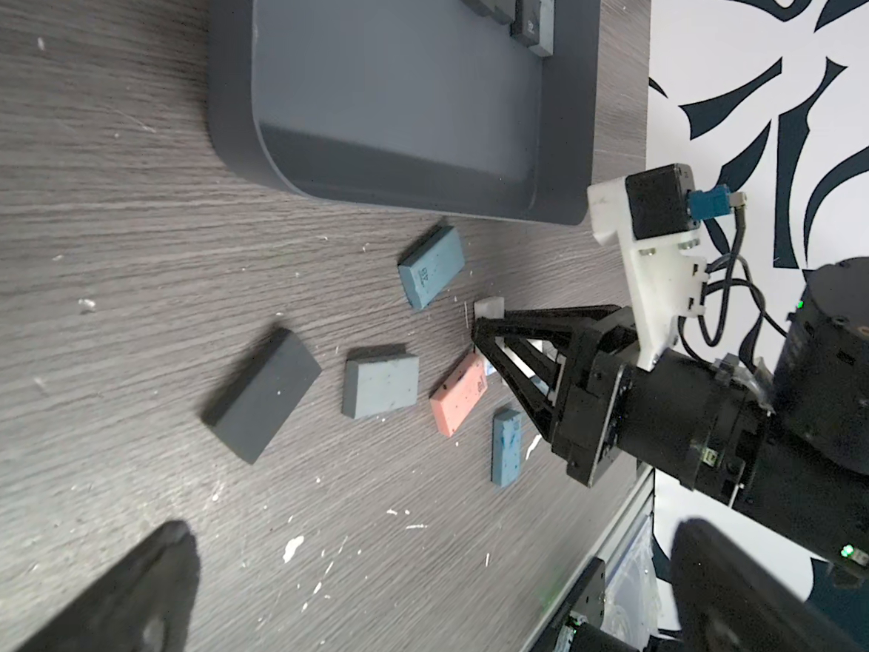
1. Which way is the dark grey eraser @ <256, 405> from the gripper, left or right?
left
2. What's the remaining forward stroke to the blue eraser @ <428, 266>? Give it in inches.
7.1
3. How far left/right must the TCP travel to sit in line with the blue eraser @ <428, 266>? Give it in inches.
right by 0.1
4. From the fingertips, how far forward (along the gripper axis) is the dark grey eraser @ <256, 405>? Give it in inches.
3.5
